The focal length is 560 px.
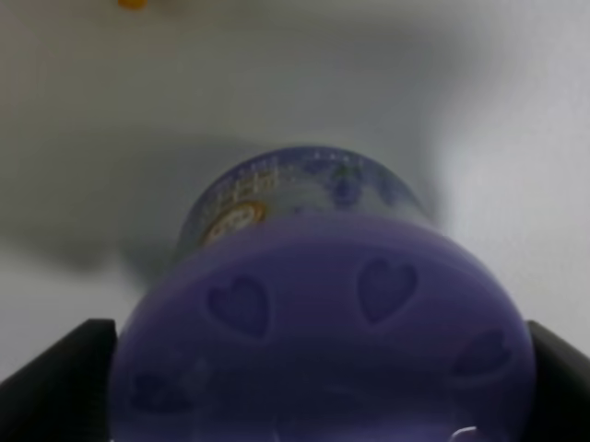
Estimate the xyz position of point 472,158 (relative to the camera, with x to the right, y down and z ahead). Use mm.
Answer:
(43, -15, 137)

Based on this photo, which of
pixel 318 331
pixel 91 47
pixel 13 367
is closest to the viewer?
pixel 318 331

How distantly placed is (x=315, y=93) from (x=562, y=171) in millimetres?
65

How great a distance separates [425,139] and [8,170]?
0.099 meters

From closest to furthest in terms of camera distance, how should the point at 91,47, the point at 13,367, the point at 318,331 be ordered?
the point at 318,331 < the point at 91,47 < the point at 13,367

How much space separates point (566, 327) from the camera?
0.523 feet

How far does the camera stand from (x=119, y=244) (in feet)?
0.468

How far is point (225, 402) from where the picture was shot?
88 millimetres

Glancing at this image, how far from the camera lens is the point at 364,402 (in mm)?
89

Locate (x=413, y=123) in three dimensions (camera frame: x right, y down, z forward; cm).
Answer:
(2.7, -2.3, 13.3)

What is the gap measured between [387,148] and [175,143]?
5.0 cm

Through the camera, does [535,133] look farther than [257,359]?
Yes

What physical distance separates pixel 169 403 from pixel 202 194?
0.058 metres

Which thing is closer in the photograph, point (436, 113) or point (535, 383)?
point (535, 383)

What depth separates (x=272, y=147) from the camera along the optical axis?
0.439 feet

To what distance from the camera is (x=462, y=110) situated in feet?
0.433

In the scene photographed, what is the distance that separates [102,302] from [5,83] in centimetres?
5.9

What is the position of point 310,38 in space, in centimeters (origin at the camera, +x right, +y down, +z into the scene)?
(0.3, -4.1, 12.4)

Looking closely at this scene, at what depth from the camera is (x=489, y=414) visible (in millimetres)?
93

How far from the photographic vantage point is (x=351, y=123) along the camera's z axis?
132mm

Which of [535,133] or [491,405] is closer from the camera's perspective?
[491,405]

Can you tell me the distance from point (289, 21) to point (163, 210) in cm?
5.4

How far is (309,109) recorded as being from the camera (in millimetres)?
131
